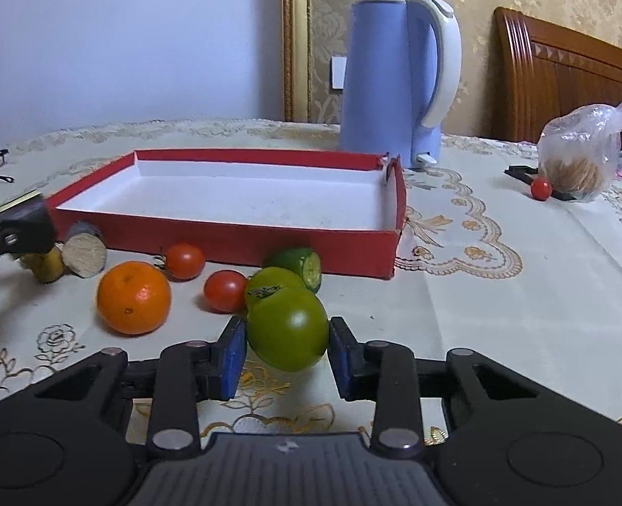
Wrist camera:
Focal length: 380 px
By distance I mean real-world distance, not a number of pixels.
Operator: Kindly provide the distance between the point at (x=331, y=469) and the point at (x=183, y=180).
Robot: 41.9 cm.
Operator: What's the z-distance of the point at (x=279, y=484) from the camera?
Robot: 4.8 cm.
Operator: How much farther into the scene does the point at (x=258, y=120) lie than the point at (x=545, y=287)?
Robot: 53.5 cm.
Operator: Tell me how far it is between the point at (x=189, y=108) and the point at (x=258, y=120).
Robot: 40.7 cm.
